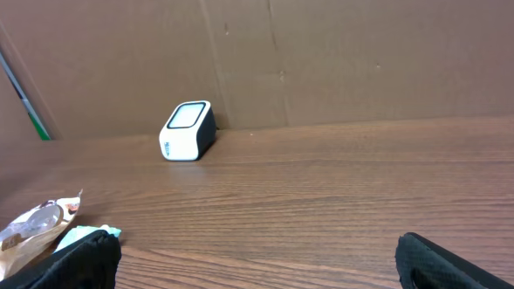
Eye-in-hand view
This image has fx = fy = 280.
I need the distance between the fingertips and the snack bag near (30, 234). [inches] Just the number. 16.7
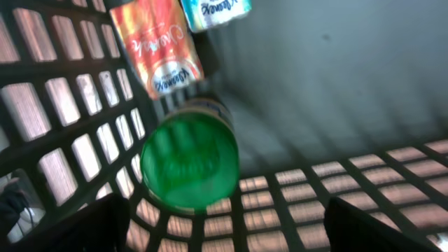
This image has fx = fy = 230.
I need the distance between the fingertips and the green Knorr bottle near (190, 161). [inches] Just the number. 2.2
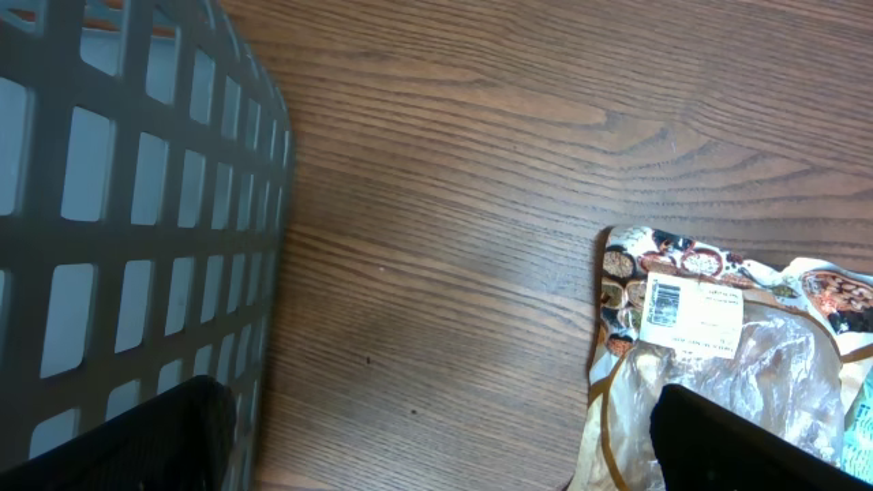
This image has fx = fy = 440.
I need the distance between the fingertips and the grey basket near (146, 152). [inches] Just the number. 4.5
